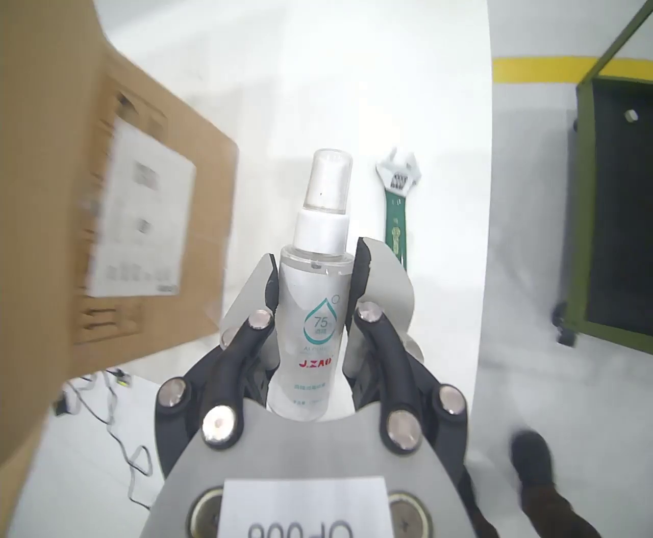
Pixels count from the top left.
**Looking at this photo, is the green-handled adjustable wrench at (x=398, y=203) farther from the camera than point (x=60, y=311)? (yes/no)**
yes

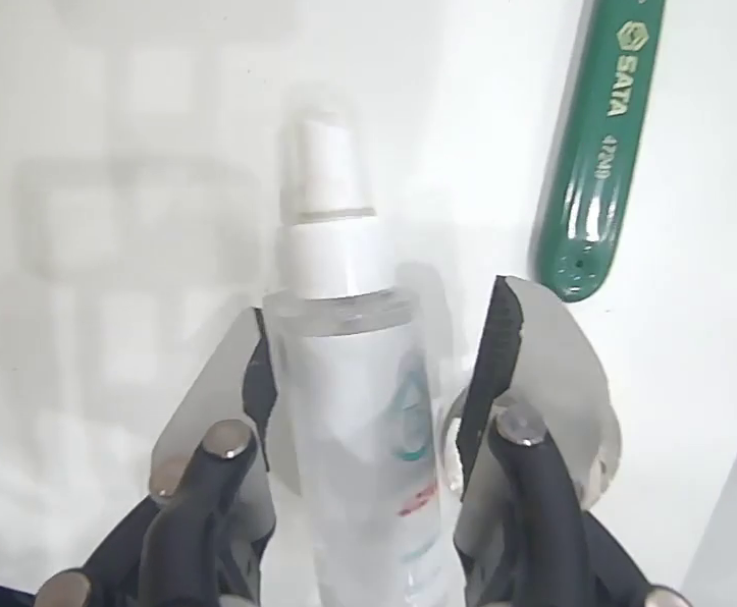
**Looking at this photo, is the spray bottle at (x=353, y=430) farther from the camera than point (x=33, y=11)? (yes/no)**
no

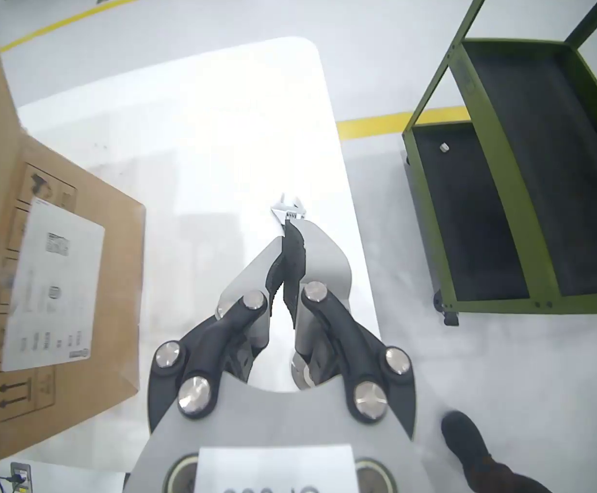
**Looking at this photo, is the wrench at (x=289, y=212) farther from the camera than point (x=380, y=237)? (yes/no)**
no

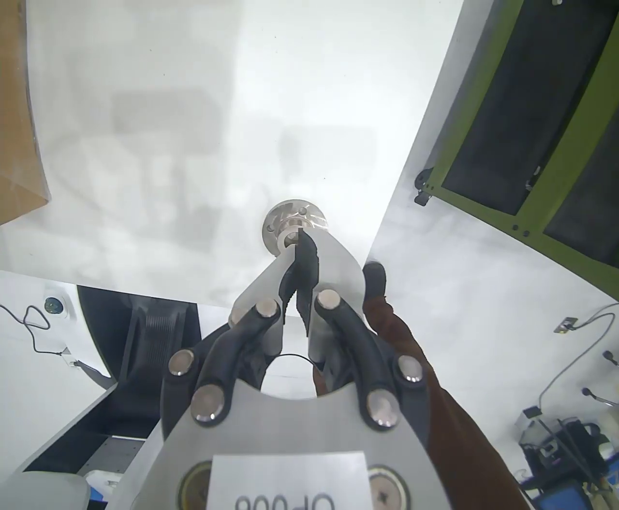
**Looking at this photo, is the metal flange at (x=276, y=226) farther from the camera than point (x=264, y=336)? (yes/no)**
yes

